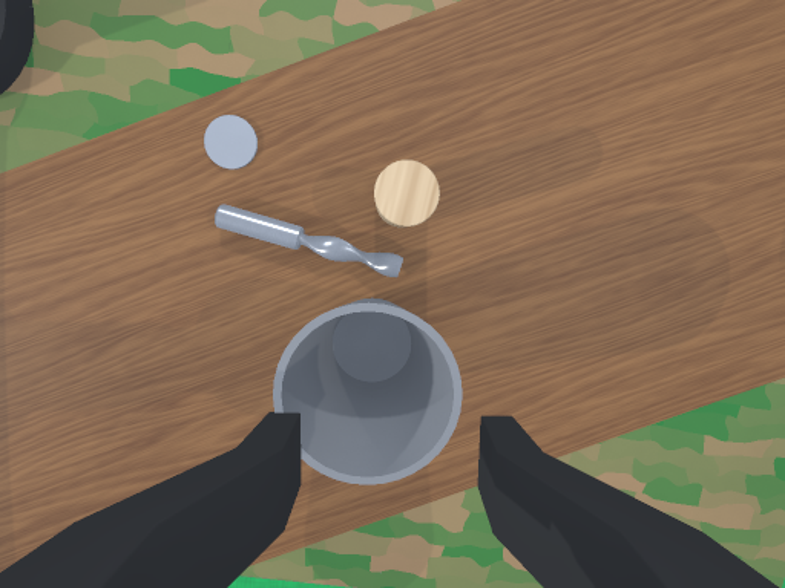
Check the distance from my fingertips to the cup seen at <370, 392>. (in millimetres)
Approx. 112 mm
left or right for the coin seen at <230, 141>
Left
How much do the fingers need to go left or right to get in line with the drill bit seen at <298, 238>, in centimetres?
4.5 cm to the left
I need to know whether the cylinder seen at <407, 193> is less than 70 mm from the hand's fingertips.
No
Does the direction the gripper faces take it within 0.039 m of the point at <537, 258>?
No
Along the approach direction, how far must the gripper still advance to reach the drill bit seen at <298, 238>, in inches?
Approx. 4.5 in
